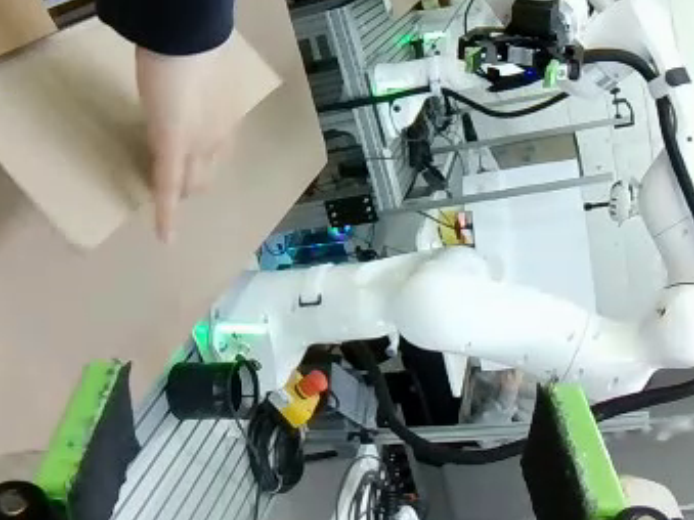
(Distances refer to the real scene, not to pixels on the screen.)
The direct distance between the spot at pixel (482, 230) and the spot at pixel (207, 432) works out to 1339 mm.
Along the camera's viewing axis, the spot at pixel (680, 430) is 3793 mm out.
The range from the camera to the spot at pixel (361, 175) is 2230 mm.
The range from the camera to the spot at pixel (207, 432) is 1049 mm.
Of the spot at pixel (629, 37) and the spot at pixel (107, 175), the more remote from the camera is the spot at pixel (629, 37).
